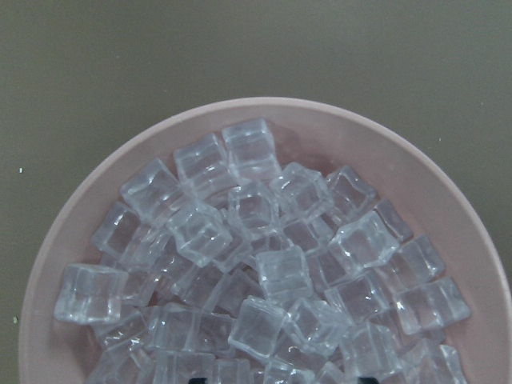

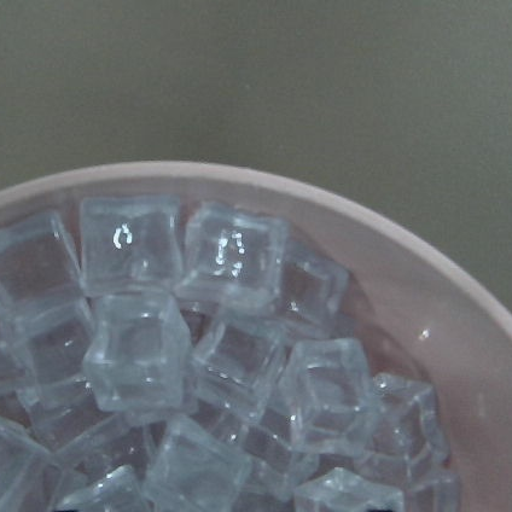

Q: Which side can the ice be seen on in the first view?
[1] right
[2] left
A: [1]
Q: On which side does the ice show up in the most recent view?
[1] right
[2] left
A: [2]
